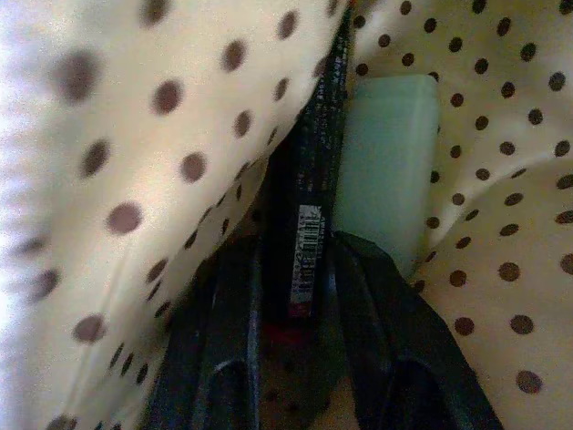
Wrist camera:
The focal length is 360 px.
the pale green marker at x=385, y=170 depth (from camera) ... 10.0 cm
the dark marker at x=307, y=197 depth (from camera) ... 9.0 cm
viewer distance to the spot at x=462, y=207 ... 10.7 cm
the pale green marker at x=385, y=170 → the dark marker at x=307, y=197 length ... 2.6 cm
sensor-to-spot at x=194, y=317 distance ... 6.4 cm
